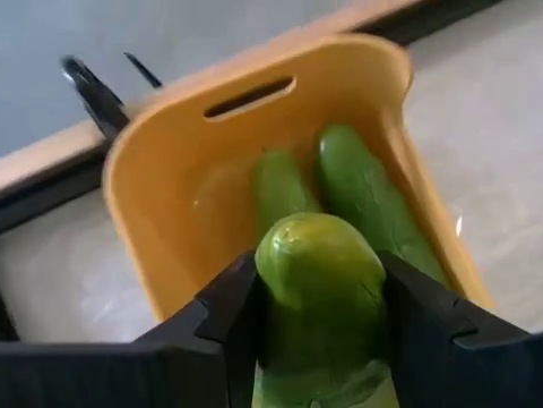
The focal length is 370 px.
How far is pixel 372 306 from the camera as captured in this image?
8.1cm

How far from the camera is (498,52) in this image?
9.66 inches

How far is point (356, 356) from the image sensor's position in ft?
0.271

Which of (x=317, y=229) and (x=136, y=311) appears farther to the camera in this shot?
(x=136, y=311)

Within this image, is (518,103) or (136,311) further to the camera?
(518,103)

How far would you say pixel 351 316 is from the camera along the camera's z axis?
81 millimetres

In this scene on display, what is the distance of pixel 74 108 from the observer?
0.251 meters

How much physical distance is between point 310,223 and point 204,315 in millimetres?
32

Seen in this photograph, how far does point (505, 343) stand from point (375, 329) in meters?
0.037

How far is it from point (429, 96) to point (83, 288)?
25.0 cm

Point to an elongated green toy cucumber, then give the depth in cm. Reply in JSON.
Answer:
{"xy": [319, 297], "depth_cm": 8.1}

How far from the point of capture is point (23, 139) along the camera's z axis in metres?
0.244

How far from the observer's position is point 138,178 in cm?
15.8

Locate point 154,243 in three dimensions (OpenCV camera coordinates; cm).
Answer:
(-5.0, 1.7, 15.9)

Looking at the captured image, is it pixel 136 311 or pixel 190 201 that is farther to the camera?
pixel 136 311

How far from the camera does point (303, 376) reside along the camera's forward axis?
0.280 feet

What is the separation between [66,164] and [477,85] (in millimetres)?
268

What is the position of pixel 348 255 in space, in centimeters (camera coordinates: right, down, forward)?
(1.7, 1.2, 8.1)
